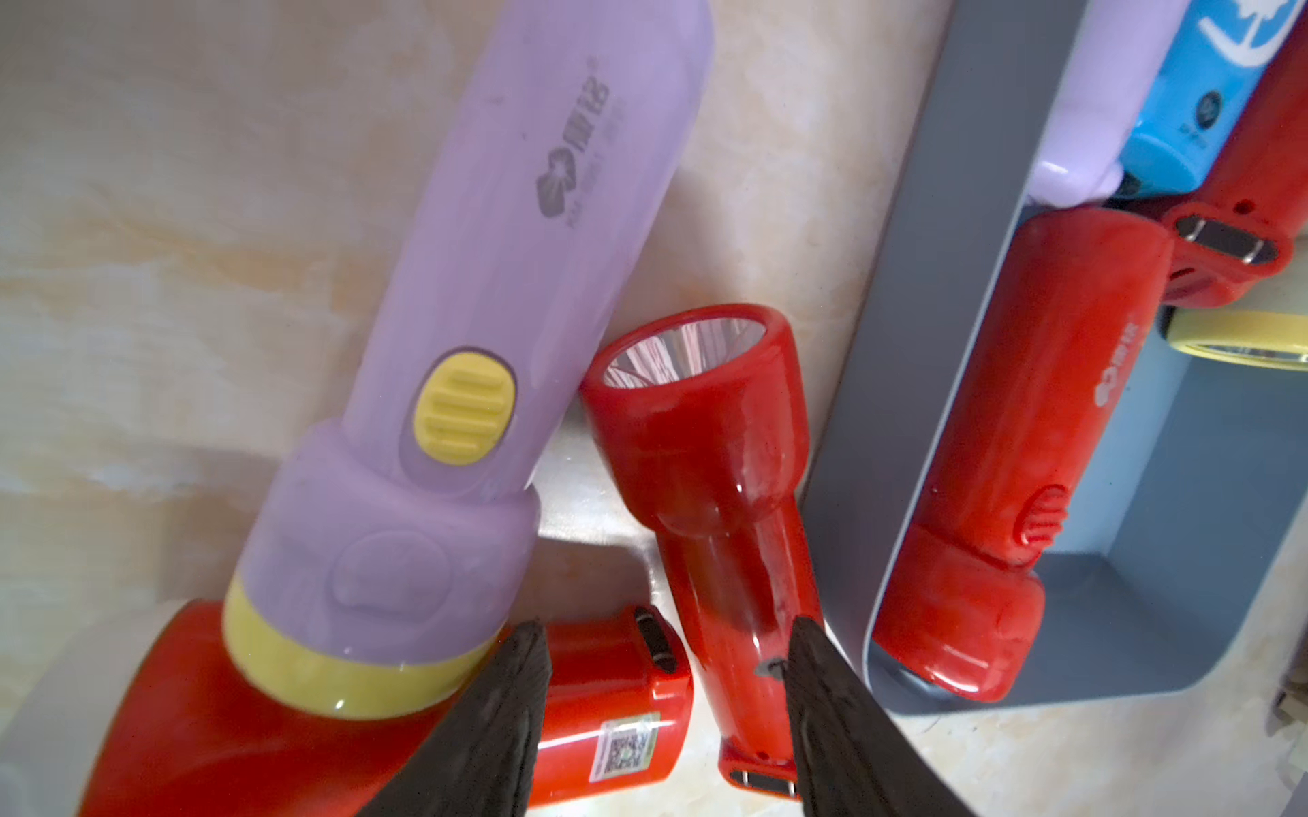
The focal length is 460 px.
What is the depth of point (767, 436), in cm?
8.3
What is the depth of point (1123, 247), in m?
0.108
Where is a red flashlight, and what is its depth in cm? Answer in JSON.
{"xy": [1078, 291], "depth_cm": 11.0}
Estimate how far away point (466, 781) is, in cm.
6.1
